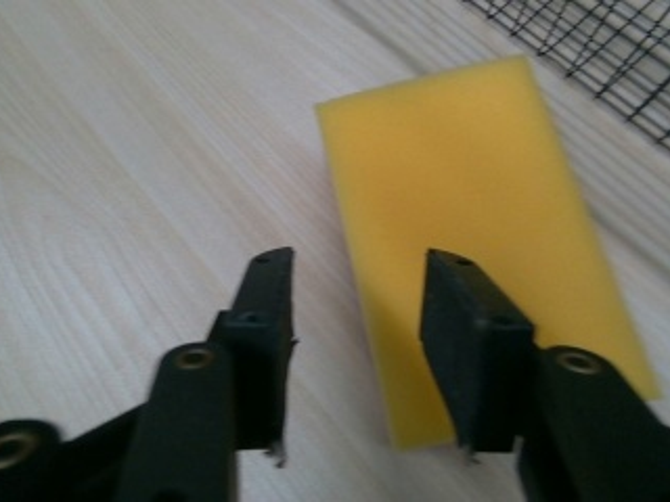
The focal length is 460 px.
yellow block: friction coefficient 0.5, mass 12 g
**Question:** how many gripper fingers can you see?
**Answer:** two fingers

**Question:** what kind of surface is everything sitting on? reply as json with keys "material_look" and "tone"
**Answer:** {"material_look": "wood grain", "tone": "light"}

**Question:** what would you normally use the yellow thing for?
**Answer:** it looks like a sponge, which is normally used for wiping and cleaning things.

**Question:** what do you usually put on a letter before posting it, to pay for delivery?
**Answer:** a postage stamp

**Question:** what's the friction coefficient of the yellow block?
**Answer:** 0.5

**Question:** The flat yellow rectangular sponge at (482, 245) or pixel (206, 44): which one is farther away from the camera?
**Answer:** Pixel (206, 44)

**Question:** Camera distance of pixel (105, 208)?
**Answer:** 17.5 cm

